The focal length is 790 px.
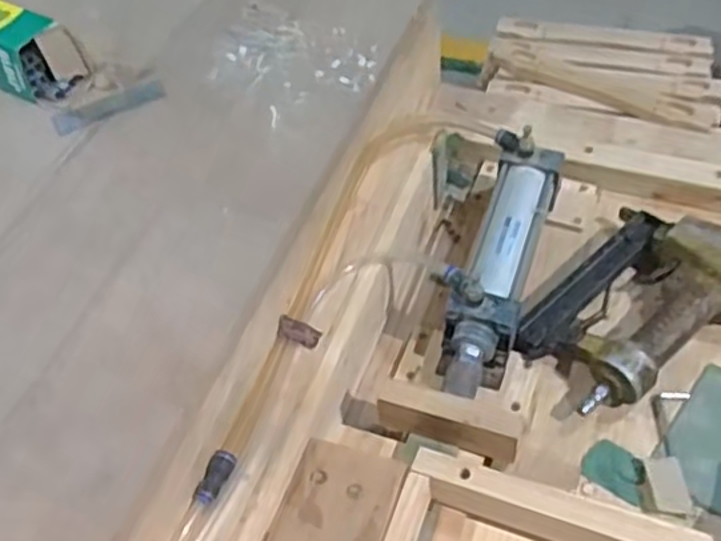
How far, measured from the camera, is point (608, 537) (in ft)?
1.848

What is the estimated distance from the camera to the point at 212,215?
661 mm

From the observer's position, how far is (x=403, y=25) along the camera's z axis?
0.810m

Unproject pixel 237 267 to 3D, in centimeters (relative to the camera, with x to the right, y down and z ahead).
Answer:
(-9.6, -0.3, 62.4)

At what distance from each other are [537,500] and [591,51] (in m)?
1.494

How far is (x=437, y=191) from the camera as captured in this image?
84.4 cm

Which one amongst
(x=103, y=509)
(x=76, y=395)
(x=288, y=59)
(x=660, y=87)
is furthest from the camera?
(x=660, y=87)

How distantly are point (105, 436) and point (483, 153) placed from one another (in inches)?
20.06

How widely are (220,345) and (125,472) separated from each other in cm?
11.2

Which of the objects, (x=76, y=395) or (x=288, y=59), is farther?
(x=288, y=59)

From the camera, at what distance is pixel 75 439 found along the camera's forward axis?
0.542 m

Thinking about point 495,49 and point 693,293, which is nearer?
point 693,293

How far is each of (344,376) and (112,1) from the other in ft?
1.615

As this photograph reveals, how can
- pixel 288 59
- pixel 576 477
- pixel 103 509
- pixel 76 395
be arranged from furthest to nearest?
pixel 288 59
pixel 576 477
pixel 76 395
pixel 103 509

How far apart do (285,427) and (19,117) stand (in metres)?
0.398

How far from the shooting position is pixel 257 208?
658 millimetres

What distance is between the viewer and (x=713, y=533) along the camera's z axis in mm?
613

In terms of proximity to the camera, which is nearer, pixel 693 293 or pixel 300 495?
pixel 300 495

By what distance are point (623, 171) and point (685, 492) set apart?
35.6cm

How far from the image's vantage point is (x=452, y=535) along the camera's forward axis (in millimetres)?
615

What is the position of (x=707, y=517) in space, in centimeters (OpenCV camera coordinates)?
(27.3, 19.5, 62.2)

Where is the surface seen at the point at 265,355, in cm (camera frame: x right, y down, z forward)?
(-7.6, 6.8, 64.0)

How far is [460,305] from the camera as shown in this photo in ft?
2.230
